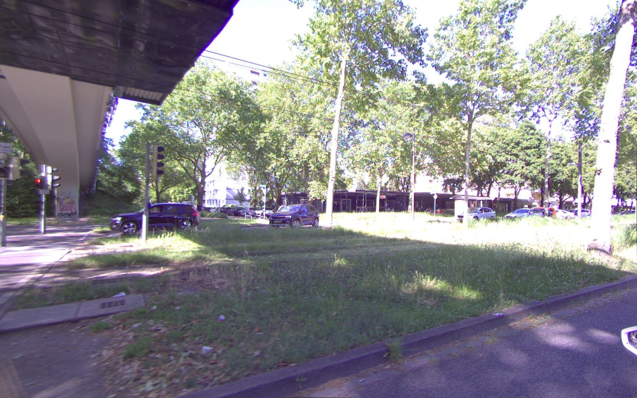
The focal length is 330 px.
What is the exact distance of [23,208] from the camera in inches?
1112

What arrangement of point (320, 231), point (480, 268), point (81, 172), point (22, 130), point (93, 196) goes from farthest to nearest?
point (93, 196) > point (81, 172) > point (22, 130) > point (320, 231) > point (480, 268)

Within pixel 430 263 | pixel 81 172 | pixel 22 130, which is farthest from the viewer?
pixel 81 172

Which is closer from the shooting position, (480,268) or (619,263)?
(480,268)

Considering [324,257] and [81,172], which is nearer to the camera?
[324,257]

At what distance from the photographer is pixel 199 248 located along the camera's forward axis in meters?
8.91

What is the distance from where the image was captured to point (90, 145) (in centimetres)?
2237

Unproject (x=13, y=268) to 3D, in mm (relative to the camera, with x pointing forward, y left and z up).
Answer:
(6669, 6281, -1322)

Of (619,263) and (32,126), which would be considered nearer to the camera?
(619,263)

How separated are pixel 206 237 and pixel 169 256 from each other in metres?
4.10

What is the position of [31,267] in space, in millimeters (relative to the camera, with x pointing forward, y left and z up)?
(6763, 5986, -1308)

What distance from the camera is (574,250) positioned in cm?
802

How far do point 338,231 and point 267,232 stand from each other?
3.32 meters

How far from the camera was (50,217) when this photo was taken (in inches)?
1031

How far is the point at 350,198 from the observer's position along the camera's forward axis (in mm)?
66423

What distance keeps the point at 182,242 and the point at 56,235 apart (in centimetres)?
862

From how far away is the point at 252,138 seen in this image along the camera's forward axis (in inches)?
1715

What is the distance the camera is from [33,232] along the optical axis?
1679cm

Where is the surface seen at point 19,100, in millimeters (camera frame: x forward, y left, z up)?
(12433, 11464, 3687)

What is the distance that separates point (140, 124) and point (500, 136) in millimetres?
52162

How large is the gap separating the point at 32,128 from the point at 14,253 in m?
10.7

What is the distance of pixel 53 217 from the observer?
1035 inches

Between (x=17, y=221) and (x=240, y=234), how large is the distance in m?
20.3
